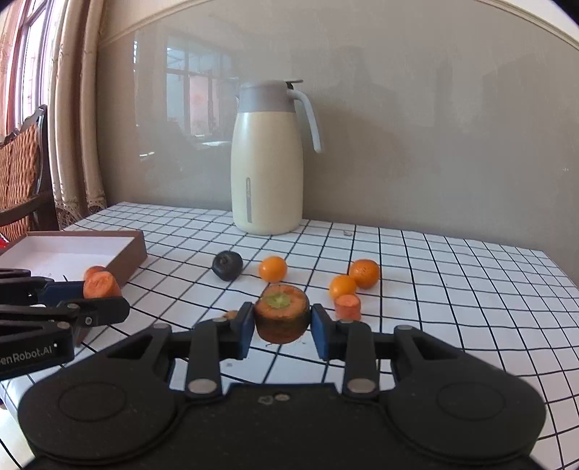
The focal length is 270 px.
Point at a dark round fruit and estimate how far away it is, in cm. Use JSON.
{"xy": [228, 263], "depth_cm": 34.7}
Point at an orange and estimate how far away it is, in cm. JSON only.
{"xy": [364, 271], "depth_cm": 31.5}
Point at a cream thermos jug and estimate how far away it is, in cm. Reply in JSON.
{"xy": [266, 145], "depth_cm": 41.7}
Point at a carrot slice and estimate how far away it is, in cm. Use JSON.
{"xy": [348, 306], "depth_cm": 26.2}
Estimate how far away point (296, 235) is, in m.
0.480
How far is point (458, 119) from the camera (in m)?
0.401
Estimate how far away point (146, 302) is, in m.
0.297
